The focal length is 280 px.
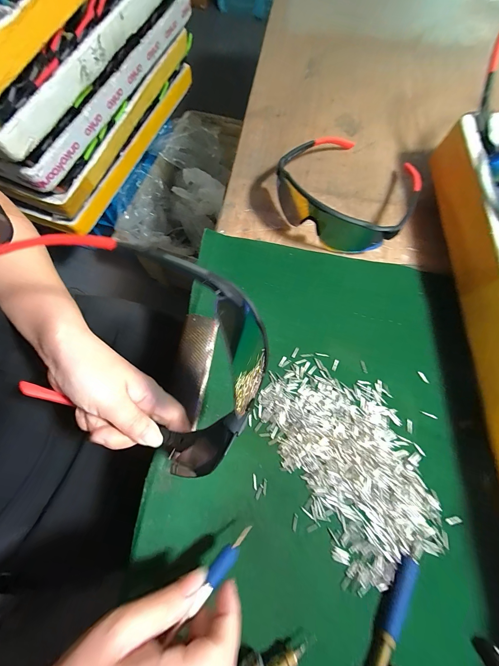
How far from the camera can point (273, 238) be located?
0.33m

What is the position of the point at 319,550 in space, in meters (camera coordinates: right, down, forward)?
(0.056, 0.177, 0.245)

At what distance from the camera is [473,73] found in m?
0.42

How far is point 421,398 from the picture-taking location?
286mm

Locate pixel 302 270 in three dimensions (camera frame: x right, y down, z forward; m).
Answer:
(0.059, -0.072, 0.319)

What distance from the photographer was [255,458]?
0.26 metres

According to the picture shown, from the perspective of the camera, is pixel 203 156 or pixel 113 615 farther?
pixel 203 156

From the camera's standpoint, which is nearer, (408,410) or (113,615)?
(113,615)

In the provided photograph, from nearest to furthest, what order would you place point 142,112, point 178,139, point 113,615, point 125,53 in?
point 113,615 < point 125,53 < point 142,112 < point 178,139

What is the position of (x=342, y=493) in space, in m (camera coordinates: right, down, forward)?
(0.079, 0.137, 0.257)

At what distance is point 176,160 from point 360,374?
902 millimetres

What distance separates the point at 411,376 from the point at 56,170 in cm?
74.4

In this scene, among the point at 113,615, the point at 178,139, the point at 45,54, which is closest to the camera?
the point at 113,615

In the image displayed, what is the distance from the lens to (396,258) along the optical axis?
33.3cm

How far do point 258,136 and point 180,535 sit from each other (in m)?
0.46

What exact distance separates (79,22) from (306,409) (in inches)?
31.09

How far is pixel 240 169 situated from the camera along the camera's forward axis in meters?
0.35

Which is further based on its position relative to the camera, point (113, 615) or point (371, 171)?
point (371, 171)

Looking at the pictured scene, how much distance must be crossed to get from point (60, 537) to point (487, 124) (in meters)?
0.69

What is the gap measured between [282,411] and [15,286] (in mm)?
259

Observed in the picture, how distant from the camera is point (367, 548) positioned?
0.25 metres

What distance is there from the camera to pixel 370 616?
233 millimetres

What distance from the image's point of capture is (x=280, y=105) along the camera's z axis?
39.7 cm
